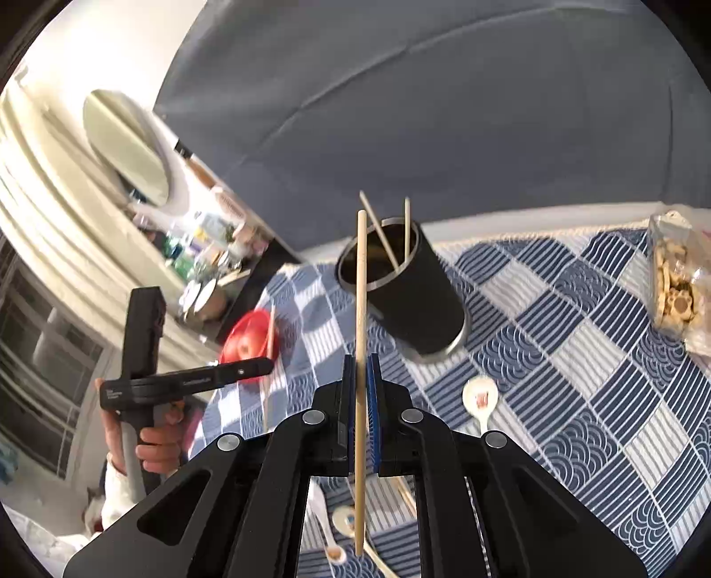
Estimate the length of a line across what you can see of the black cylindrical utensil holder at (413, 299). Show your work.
Physical size ≈ 19.1 cm
Opposite edges: (370, 226), (444, 358)
Size in pixels = sqrt((444 - 370)^2 + (358 - 226)^2) = 151 px
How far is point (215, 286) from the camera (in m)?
0.671
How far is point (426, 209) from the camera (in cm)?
48.1
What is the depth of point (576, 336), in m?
0.241
